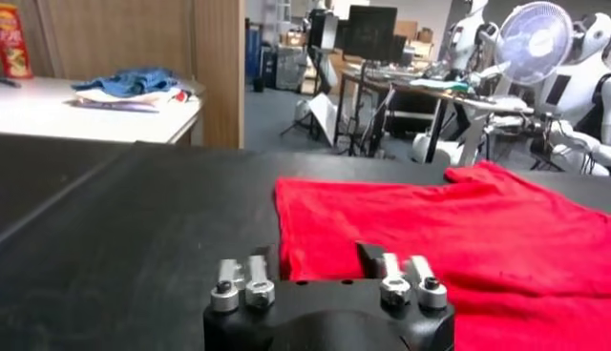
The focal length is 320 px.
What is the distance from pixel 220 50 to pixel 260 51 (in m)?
6.017

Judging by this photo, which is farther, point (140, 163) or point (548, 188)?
point (548, 188)

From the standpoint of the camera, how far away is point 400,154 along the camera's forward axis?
3.264 meters

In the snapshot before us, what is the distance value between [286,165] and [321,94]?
118.92 inches

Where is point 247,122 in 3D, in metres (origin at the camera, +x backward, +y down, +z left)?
(-3.783, -0.651, 0.701)

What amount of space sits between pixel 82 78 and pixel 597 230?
1.519 metres

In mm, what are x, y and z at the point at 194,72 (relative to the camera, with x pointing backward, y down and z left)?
(-1294, -433, 462)

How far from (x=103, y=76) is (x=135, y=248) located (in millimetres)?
1170

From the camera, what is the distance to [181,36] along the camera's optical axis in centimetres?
123.5

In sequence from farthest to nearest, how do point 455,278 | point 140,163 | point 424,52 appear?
1. point 424,52
2. point 140,163
3. point 455,278

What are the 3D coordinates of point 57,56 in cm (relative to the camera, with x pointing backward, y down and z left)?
(-112.2, -43.3, 89.7)

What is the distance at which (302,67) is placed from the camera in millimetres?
5975

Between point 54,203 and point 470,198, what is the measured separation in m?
0.557

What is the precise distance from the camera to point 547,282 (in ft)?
1.019

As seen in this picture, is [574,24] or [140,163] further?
[574,24]

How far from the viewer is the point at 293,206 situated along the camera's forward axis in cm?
40.5

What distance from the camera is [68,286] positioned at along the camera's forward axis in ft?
0.825

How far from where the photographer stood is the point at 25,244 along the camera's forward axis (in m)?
0.291

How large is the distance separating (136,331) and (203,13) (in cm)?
115.1

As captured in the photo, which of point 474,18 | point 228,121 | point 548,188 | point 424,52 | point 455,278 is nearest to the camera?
point 455,278

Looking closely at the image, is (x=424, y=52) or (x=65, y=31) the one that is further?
(x=424, y=52)

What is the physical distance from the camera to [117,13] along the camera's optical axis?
113.3 cm

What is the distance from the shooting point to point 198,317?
24.0 centimetres
